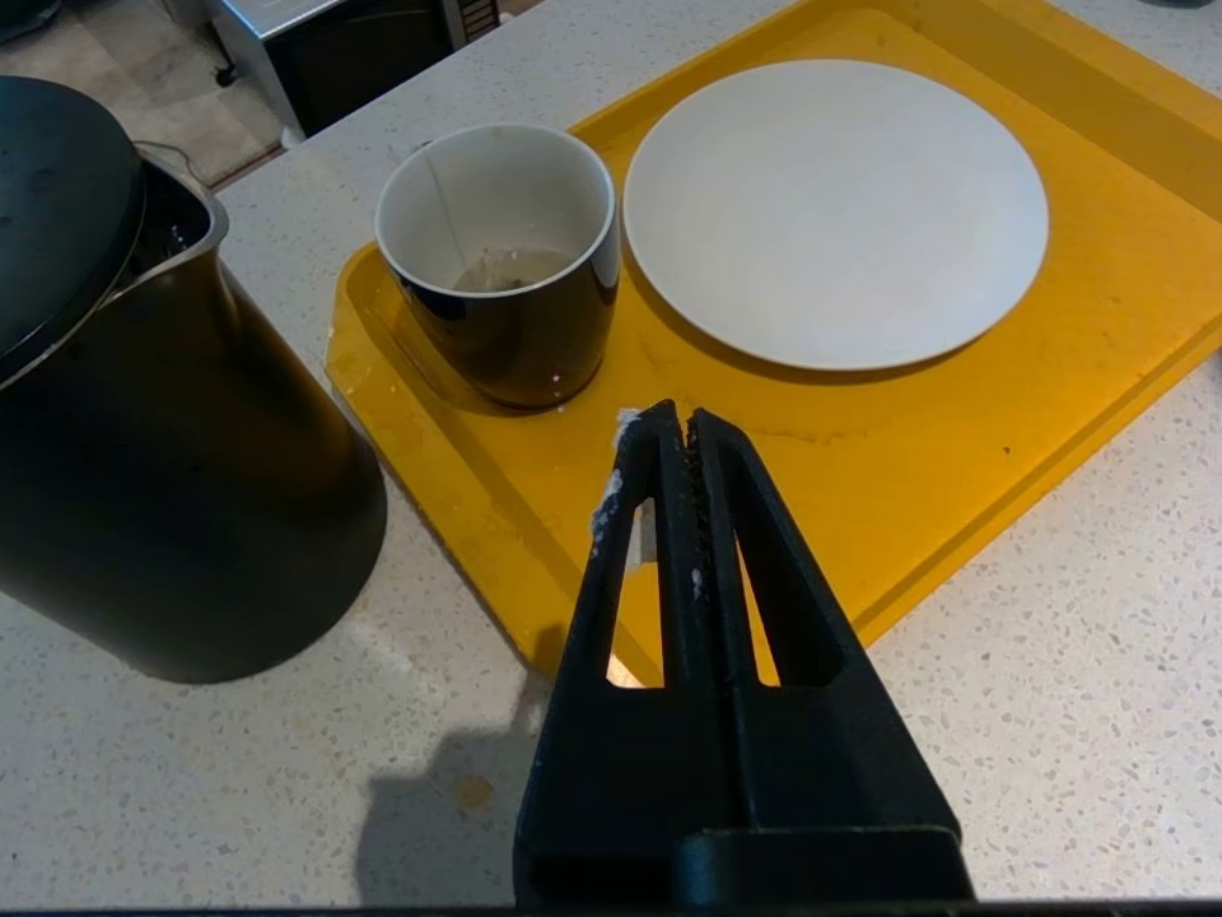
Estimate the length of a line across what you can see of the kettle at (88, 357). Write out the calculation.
Actual span ≈ 17.1 cm
Opposite edges: (88, 98), (88, 637)
Apparent span = 637 - 98 = 539 px
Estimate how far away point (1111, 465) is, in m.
0.350
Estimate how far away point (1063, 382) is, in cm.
36.9
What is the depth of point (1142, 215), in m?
0.410
